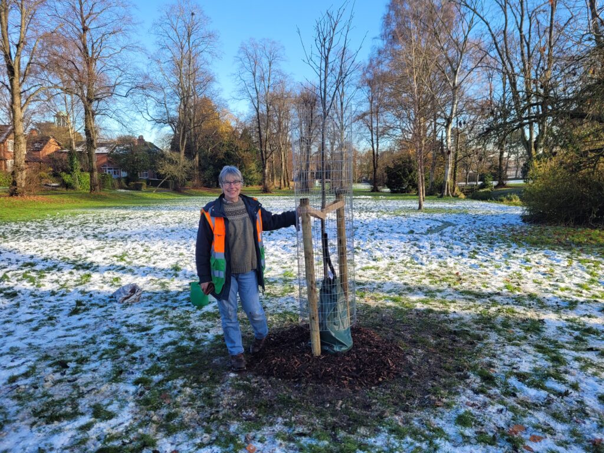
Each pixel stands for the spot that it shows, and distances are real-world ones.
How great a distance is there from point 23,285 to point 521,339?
713cm

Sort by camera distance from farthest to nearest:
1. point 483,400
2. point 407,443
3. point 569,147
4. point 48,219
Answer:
point 48,219 > point 569,147 > point 483,400 > point 407,443

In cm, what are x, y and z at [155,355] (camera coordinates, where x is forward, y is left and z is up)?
(360, 147, -129)

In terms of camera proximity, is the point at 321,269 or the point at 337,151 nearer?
the point at 337,151

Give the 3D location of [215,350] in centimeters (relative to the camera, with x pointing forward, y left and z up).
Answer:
(371, 89, -128)

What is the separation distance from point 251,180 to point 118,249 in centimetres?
3731

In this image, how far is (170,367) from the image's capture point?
337 centimetres

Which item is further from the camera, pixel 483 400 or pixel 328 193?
pixel 328 193

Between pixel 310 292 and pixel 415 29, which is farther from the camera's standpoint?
pixel 415 29

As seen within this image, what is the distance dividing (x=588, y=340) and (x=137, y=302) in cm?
552

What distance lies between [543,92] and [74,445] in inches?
408

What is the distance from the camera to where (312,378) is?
121 inches

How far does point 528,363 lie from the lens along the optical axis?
3.29 meters

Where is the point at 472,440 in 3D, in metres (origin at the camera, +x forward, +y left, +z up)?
(2.37, -1.13, -1.41)

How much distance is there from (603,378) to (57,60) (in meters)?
26.3

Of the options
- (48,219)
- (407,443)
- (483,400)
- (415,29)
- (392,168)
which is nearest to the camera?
(407,443)

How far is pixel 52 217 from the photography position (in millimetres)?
13938

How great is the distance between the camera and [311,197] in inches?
135

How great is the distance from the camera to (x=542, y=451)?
225cm

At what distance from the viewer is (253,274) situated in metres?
3.29

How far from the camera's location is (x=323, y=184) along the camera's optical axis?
3.30m

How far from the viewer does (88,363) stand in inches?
135

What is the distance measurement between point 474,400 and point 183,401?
2267 millimetres
